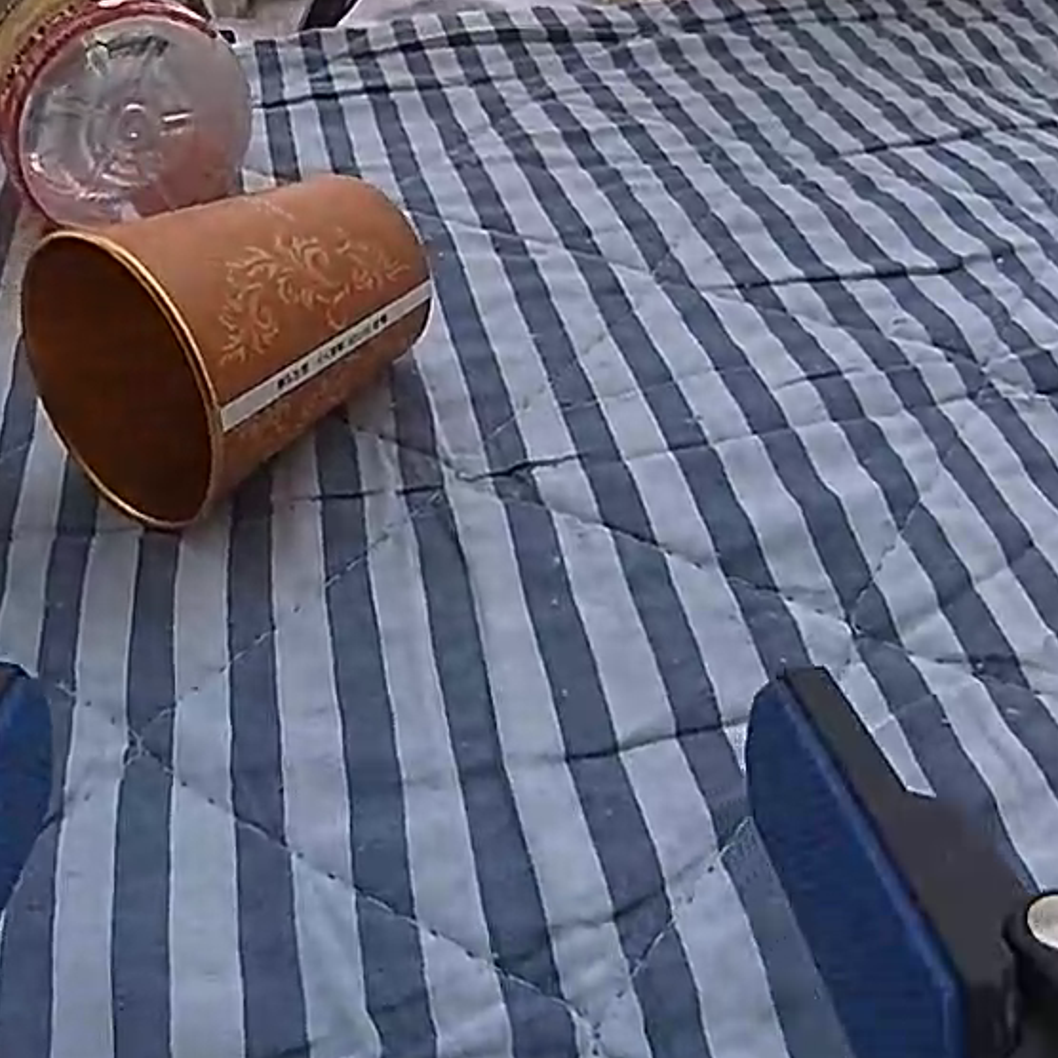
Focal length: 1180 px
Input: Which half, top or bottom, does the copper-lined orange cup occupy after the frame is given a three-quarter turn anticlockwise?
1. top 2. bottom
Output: 1
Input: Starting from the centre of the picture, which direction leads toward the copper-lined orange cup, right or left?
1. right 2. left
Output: 2
